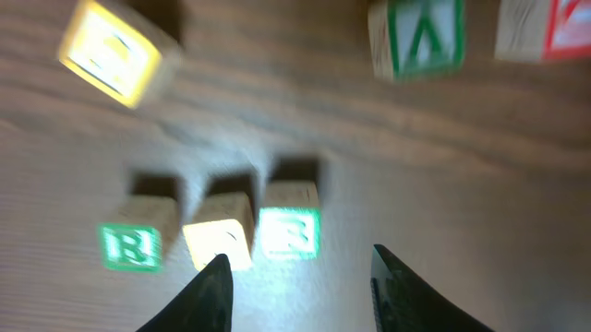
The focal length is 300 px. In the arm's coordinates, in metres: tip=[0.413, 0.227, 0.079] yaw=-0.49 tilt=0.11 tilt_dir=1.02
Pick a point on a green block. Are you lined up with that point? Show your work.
Green block: at (130, 241)
Going straight down, the gripper lands at: (292, 186)
Offset right in the image: about -0.083 m
Offset up in the image: about -0.024 m
Image right, in the arm's axes = (cos(yaw), sin(yaw)) = (cos(-0.49), sin(-0.49)) = (0.882, -0.471)
Image up, in the arm's axes = (-sin(yaw), cos(yaw)) = (0.471, 0.882)
Move = offset right * image right + offset up * image up = -0.083 * (0.882, -0.471) + (-0.024) * (0.471, 0.882) = (-0.085, 0.018) m
New position = tip + move = (0.413, 0.227) + (-0.085, 0.018) = (0.328, 0.245) m
Length of the move = sqrt((-0.085)^2 + 0.018^2) = 0.087 m
Lined up (within 0.02 m)? 0.087 >= 0.02, so no
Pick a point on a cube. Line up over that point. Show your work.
Cube: at (417, 35)
Going straight down, the gripper lands at: (292, 186)
Offset right in the image: about 0.050 m
Offset up in the image: about 0.074 m
Image right, in the arm's axes = (cos(yaw), sin(yaw)) = (cos(-0.49), sin(-0.49)) = (0.882, -0.471)
Image up, in the arm's axes = (-sin(yaw), cos(yaw)) = (0.471, 0.882)
Move = offset right * image right + offset up * image up = 0.050 * (0.882, -0.471) + 0.074 * (0.471, 0.882) = (0.079, 0.042) m
New position = tip + move = (0.413, 0.227) + (0.079, 0.042) = (0.492, 0.269) m
Length of the move = sqrt(0.079^2 + 0.042^2) = 0.089 m
Lined up to begin with (within 0.02 m)? 0.089 >= 0.02, so no
